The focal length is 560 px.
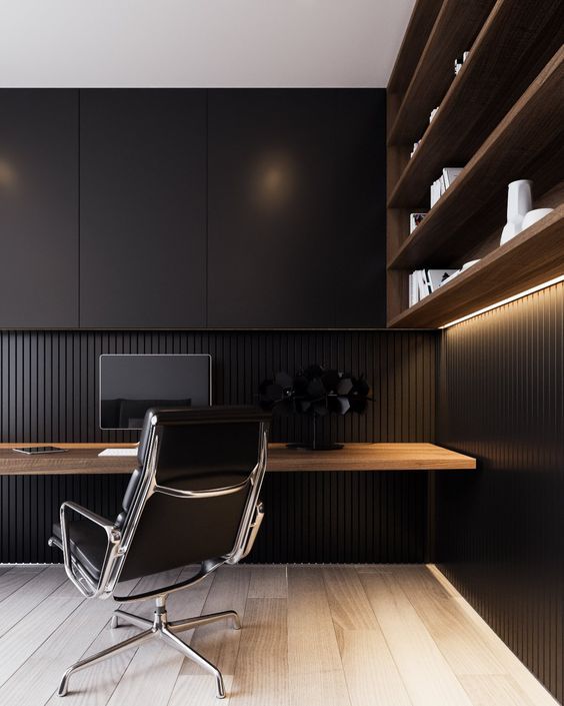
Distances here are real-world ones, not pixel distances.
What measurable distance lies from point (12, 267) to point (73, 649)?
194 centimetres

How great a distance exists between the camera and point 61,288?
306 centimetres

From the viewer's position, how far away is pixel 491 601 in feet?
8.05

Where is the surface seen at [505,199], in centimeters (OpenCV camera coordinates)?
(85, -58, 215)

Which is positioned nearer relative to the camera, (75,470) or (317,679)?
(317,679)

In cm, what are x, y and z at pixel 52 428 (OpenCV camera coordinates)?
(-138, 45, 338)

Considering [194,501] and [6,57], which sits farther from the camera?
[6,57]

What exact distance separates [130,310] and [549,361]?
2084mm

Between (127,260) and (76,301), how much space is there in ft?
1.17

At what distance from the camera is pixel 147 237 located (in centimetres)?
307

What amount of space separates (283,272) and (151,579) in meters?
1.85

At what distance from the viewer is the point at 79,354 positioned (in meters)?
3.40

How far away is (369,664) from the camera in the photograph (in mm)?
2168

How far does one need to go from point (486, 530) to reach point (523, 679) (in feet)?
2.14

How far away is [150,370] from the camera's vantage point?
3264 mm

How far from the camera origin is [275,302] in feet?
10.1

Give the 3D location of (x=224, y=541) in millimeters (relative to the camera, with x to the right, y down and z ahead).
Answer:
(-218, 714, 2133)

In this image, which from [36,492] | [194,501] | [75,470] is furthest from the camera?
[36,492]

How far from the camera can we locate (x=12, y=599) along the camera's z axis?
9.30ft

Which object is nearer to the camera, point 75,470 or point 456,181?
point 456,181

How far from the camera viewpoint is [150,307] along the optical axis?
3.06m

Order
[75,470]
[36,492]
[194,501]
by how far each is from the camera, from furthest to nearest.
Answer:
[36,492]
[75,470]
[194,501]

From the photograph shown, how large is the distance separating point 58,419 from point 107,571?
170 cm
